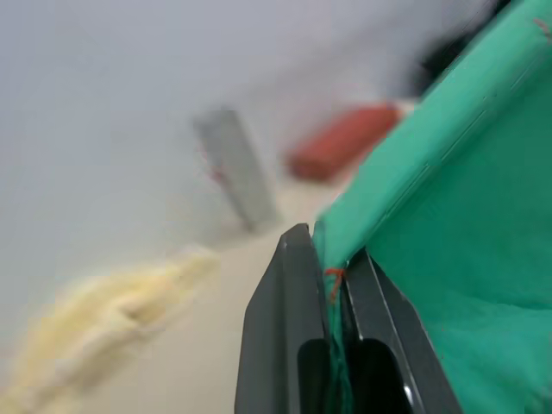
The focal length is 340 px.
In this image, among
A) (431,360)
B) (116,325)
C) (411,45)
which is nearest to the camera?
(431,360)

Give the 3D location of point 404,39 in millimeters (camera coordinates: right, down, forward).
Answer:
(320, -406, 824)

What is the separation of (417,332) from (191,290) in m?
0.495

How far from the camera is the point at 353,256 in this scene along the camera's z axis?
70 millimetres

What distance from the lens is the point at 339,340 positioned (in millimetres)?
64

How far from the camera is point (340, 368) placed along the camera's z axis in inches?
2.48

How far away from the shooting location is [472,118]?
72 millimetres

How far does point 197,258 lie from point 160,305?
3.64 inches

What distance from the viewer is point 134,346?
451 millimetres

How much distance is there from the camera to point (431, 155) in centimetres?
7.1

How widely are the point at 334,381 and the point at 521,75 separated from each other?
2.99 inches

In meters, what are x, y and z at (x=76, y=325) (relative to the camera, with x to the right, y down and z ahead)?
(-0.256, 0.156, 0.437)

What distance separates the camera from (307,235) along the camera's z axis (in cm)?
7.6

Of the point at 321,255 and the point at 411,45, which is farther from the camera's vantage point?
the point at 411,45

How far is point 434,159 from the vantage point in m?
0.071

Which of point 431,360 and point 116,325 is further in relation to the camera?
point 116,325

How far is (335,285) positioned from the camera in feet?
0.222

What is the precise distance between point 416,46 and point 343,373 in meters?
0.950

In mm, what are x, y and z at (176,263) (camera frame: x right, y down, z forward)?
(-152, 91, 533)

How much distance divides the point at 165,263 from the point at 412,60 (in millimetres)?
751

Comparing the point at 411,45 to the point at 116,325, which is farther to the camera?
the point at 411,45

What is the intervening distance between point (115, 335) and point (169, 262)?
0.129m

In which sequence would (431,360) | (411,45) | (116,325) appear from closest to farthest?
1. (431,360)
2. (116,325)
3. (411,45)
